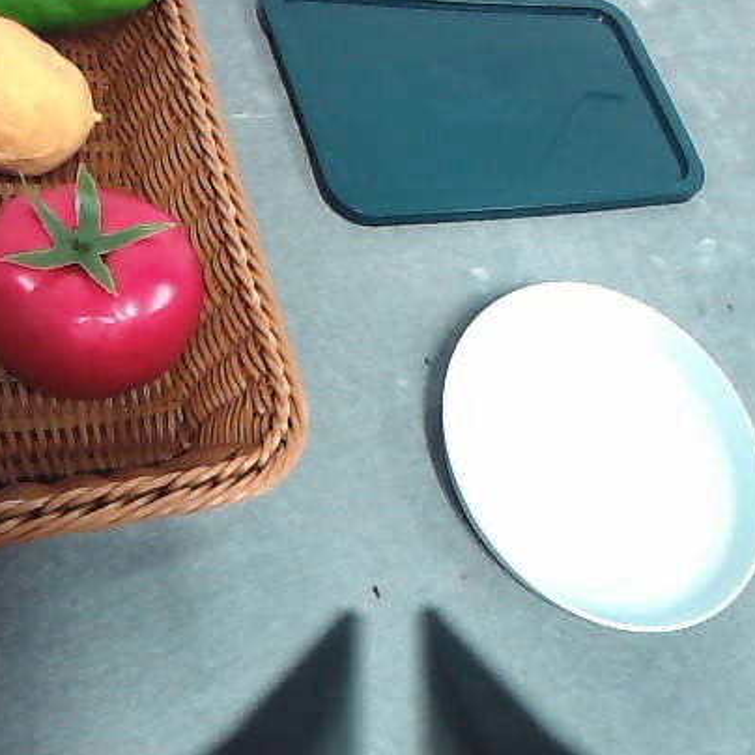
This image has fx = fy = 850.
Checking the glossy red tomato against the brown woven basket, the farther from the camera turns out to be the brown woven basket.
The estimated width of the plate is 19.1 cm.
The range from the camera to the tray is 51.9 cm.
